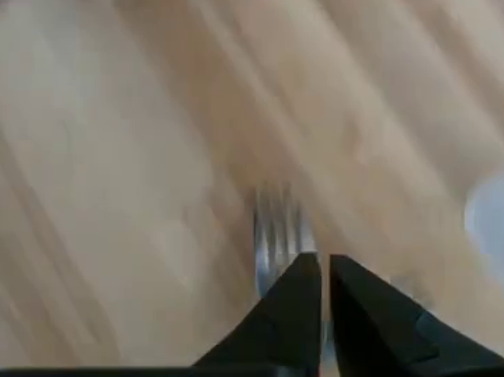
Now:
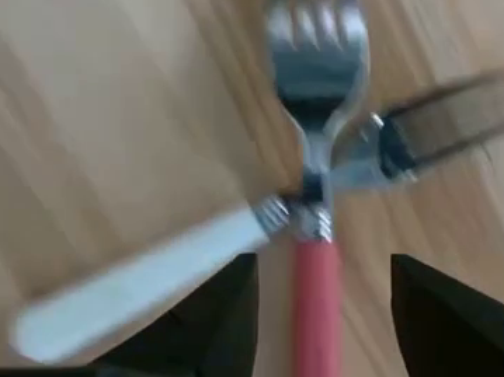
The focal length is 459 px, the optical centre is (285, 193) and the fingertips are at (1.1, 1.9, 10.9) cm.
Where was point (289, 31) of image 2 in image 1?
[267, 259]
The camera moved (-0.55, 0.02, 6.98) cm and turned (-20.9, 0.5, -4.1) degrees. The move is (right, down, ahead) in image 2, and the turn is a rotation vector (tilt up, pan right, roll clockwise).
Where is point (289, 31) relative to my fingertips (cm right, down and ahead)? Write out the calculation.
Match in image 1: (267, 259)
Lens distortion: small
Corrected for the turn = (267, 259) rotated by (20.9, -0.5, 4.1) degrees = (264, 88)
Parallax in y = 88 - 31 = 57 px
Pixels from centre = 88 - 193 = -105 px
Depth = (focal length × move down - pixels from centre × move ahead) / parallax = (459 × 0.02 - (-105) × 6.98) / 57 = (9.18 - (-732.9)) / 57 = 742.08 / 57 = 13.0 cm
Right of the camera = (x - centre x) × depth / focal length = (289 - 285) × 13.0 / 459 = 0.1 cm
Down from the camera = (y - centre y) × depth / focal length = (31 - 193) × 13.0 / 459 = -4.6 cm
Offset = (right, down, depth) - fingertips = (0.1, -4.6, 13.0) - (1.1, 1.9, 10.9) = (-1.0, -6.5, 2.1) cm
Between the fingers? no
